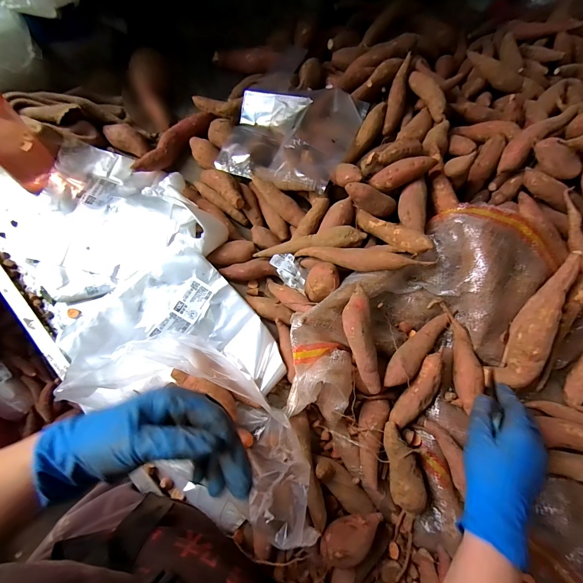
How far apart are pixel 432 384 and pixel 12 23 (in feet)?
2.694

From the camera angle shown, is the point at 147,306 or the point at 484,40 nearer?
the point at 147,306

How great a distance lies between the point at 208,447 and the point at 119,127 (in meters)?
0.575

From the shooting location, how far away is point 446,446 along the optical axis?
0.381 m

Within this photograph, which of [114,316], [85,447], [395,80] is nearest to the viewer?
[85,447]

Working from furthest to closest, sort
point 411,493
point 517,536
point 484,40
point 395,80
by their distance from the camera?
1. point 484,40
2. point 395,80
3. point 411,493
4. point 517,536

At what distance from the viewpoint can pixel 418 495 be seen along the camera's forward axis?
1.186 feet

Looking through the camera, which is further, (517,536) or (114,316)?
(114,316)

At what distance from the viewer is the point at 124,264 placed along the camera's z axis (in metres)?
0.491

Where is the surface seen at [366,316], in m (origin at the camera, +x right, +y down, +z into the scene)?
(0.093, 0.030, 0.395)

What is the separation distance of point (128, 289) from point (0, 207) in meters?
0.284

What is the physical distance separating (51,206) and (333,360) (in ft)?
1.666

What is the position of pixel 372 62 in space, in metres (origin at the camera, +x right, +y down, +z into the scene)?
(0.151, -0.428, 0.597)

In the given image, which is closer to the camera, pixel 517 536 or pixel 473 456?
pixel 517 536

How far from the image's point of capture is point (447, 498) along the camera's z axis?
378 millimetres

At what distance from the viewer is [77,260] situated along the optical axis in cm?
48.5

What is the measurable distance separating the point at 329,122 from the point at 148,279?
0.399m

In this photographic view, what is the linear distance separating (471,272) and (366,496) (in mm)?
314

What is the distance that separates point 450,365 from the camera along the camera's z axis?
16.69 inches

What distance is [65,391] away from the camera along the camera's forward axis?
29.2cm

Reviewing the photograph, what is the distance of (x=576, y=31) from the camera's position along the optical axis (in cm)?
62.4

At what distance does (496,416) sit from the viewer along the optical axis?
33.9 cm

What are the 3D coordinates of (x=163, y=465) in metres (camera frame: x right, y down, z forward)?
(-0.166, 0.225, 0.413)
